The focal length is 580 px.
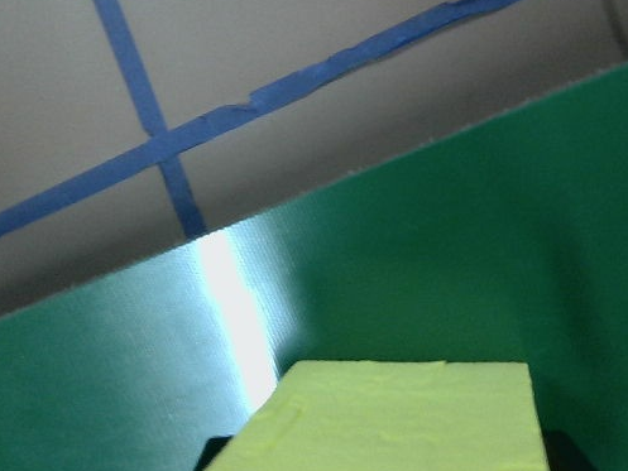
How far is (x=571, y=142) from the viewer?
0.135m

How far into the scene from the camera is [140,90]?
24.0 cm

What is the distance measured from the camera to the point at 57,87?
250 millimetres

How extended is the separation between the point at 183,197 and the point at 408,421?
0.148 meters

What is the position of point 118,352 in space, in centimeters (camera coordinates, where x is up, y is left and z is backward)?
(-3.5, 5.9, -17.8)

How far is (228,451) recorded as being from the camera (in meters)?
0.120

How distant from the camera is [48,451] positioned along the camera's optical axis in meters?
0.191

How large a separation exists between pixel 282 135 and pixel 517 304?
4.63 inches

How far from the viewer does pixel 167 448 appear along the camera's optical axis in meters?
0.179

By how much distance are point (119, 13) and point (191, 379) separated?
15.2 cm

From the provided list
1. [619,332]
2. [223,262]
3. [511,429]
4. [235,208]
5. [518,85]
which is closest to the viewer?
[511,429]

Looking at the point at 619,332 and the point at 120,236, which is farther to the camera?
the point at 120,236

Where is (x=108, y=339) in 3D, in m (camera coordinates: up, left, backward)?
(-0.031, 0.062, -0.178)

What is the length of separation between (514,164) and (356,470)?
0.261ft

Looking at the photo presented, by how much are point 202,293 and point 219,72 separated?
101mm

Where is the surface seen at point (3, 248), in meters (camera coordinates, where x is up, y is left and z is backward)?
(-0.006, 0.140, -0.270)

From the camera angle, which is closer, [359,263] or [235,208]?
[359,263]

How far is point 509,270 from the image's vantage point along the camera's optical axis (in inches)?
5.67

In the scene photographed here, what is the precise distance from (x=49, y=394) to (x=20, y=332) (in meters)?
0.021

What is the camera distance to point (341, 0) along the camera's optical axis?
21.3 cm

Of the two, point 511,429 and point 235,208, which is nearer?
point 511,429

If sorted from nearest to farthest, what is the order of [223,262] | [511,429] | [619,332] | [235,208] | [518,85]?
[511,429], [619,332], [223,262], [518,85], [235,208]

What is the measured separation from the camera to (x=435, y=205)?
0.480ft
